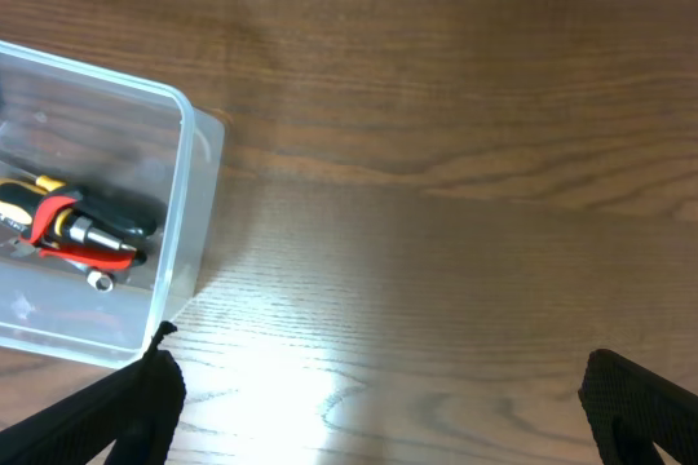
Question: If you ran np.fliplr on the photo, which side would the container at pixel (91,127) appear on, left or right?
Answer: right

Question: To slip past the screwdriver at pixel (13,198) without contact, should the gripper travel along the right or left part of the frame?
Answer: right

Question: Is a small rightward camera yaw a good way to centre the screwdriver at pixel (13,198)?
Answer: no

